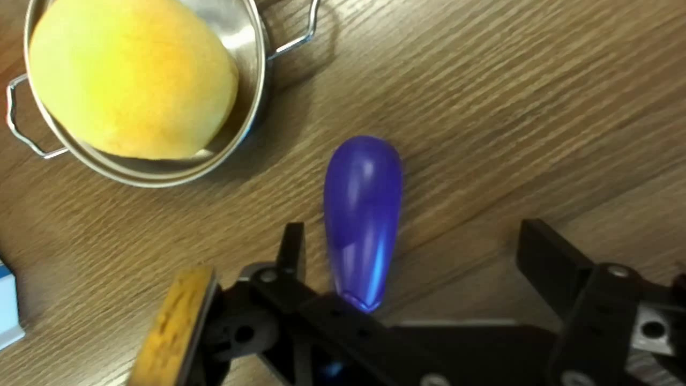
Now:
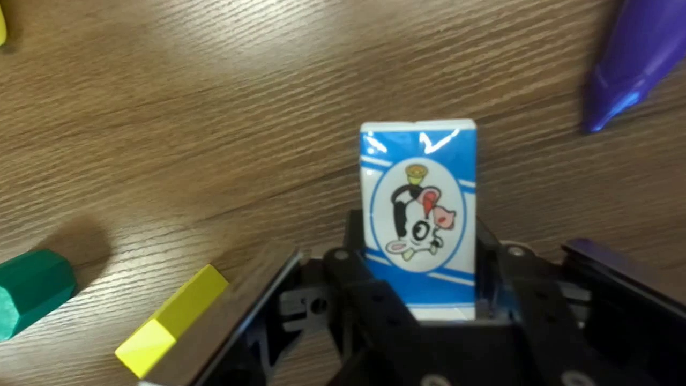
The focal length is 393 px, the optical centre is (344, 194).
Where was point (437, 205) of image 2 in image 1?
out of view
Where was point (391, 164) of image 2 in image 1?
out of view
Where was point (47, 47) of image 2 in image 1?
out of view
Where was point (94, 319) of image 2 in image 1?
out of view
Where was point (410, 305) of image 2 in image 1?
on the gripper
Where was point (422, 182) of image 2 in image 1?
out of view
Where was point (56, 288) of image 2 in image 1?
out of view
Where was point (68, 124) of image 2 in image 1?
out of view
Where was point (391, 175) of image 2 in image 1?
out of view
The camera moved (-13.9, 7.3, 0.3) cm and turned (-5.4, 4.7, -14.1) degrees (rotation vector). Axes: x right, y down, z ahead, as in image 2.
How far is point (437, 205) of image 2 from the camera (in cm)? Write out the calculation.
In image 1: out of view, so can't triangulate
Estimated depth ~ 13.7 cm
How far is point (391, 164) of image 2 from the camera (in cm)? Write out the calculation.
In image 1: out of view, so can't triangulate
Estimated depth ~ 13.6 cm
